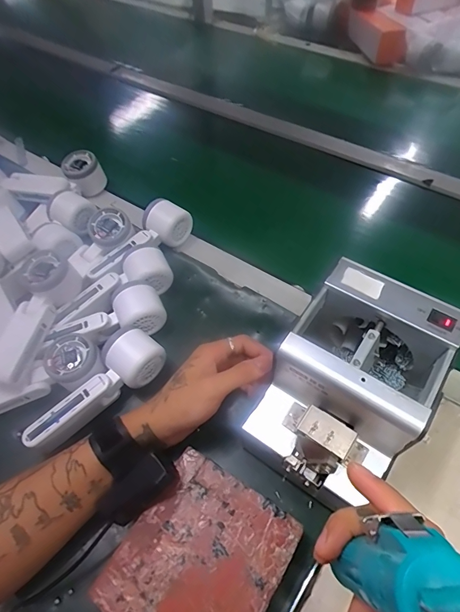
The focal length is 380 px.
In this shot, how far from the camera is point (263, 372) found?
0.376 m

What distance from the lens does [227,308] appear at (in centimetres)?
50.6

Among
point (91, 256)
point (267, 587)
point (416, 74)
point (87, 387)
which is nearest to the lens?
point (267, 587)

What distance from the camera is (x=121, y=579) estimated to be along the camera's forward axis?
1.046 ft

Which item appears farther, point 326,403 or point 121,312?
point 121,312

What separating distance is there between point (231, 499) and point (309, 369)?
0.146m

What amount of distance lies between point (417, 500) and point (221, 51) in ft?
3.737

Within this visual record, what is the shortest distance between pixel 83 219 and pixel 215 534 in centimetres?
44.3

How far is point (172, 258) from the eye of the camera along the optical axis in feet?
1.817

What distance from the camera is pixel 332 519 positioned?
0.780 ft

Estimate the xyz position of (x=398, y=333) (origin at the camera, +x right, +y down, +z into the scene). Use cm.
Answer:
(15.1, 2.5, 34.2)

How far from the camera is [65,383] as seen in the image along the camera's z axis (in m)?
0.416

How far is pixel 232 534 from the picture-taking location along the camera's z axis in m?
0.334

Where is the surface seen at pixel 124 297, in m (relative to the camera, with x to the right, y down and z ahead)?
(-0.130, -0.011, 0.468)

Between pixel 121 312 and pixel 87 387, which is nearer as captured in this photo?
pixel 87 387

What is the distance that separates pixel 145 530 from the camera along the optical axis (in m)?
0.339

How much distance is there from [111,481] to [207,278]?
0.280 meters

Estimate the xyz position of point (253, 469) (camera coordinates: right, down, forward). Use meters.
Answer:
(0.025, 0.173, 0.403)

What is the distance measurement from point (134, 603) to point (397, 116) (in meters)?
1.094

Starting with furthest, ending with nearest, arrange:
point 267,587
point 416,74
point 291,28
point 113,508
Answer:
point 291,28
point 416,74
point 113,508
point 267,587

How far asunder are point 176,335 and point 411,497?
31.5 cm

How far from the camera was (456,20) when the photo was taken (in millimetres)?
821

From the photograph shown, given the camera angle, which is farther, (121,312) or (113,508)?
(121,312)
